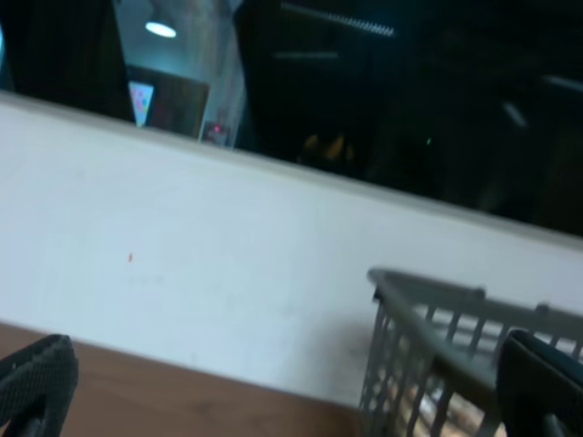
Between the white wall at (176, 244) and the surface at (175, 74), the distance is 11.0 in.
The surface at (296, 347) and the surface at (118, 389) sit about 11.5 in from each other.
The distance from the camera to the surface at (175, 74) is 24.8 in.
